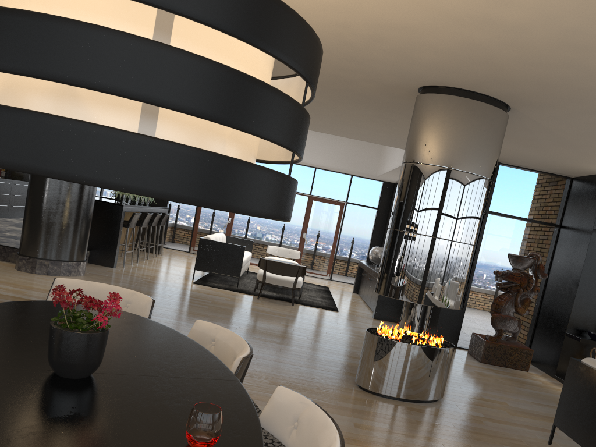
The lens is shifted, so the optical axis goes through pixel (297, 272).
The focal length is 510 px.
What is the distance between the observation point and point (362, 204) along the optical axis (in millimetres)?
13089

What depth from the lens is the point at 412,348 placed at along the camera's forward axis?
4.52 metres

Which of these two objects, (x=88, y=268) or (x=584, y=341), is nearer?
(x=584, y=341)

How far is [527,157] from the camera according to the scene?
6543 mm

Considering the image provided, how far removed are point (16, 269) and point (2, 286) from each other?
1135 millimetres

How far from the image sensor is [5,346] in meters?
1.85

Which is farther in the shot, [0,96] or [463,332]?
[463,332]

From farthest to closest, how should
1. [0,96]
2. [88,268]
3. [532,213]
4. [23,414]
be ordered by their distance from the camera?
[88,268] → [532,213] → [23,414] → [0,96]

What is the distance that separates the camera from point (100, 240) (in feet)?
27.9

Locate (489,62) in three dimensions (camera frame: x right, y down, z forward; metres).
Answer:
(1.34, -1.46, 3.58)

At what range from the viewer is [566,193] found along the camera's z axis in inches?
290

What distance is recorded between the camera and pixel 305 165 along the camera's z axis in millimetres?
12913

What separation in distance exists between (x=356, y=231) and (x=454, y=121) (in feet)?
29.1

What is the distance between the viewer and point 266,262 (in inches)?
326

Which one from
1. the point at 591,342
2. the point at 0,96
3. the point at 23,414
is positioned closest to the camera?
the point at 0,96

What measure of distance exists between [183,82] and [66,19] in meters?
0.13

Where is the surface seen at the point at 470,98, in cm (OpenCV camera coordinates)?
(145, -147, 431)

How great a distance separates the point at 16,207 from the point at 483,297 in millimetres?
9639

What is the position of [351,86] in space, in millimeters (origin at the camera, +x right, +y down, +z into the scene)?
(506, -1769, 4880)

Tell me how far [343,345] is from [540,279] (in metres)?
2.94

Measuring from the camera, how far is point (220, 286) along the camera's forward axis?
8.73 meters

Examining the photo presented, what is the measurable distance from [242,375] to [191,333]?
0.51 m
